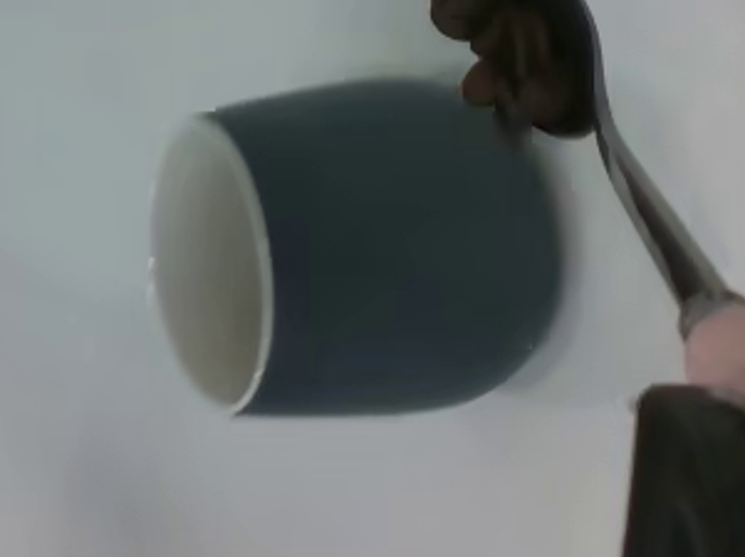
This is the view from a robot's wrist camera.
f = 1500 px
How about the grey cup near <355, 243>, does it exceed 20 centimetres across?
Answer: Nope.
Guess how far the grey cup near <355, 243> is from the lens. Give it in cm.
Answer: Around 36.0 centimetres.
